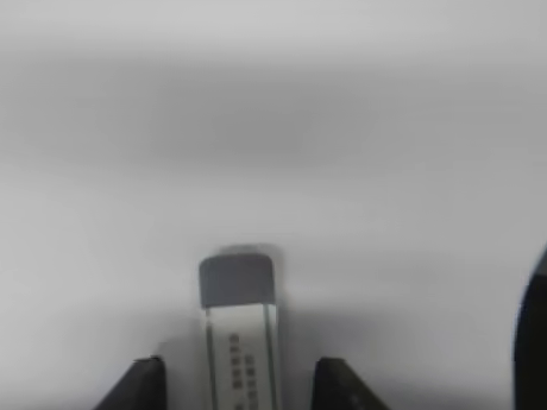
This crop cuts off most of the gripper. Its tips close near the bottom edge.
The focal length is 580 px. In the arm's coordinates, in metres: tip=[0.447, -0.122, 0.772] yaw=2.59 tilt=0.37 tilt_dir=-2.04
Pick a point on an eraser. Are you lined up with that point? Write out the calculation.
Eraser: at (243, 397)
Where the gripper would land: (235, 399)
Offset right in the picture ~ 0.001 m
Offset up in the picture ~ 0.000 m
Picture right, in the arm's axes = (cos(yaw), sin(yaw)) = (cos(2.59), sin(2.59)) = (-0.852, 0.524)
Picture up, in the arm's axes = (-sin(yaw), cos(yaw)) = (-0.524, -0.852)
Move = offset right * picture right + offset up * picture up = 0.001 * (-0.852, 0.524) + 0.000 * (-0.524, -0.852) = (-0.001, 0.001) m
Target = tip + move = (0.447, -0.122) + (-0.001, 0.001) = (0.446, -0.121) m
Distance to move = sqrt((-0.001)**2 + 0.001**2) = 0.001 m
Lined up (within 0.02 m)? 0.001 < 0.02, so yes
